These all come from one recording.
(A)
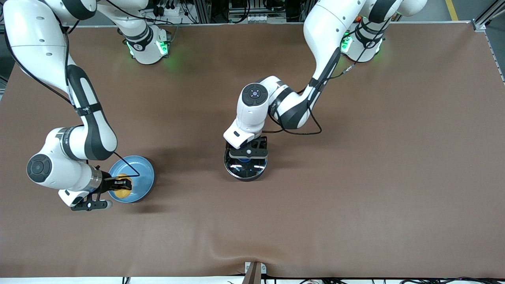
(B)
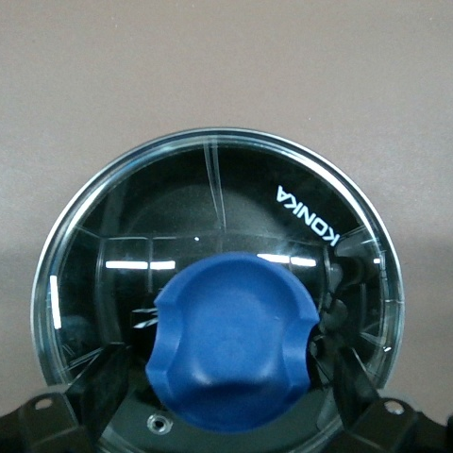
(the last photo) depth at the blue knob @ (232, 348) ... 0.125 meters.
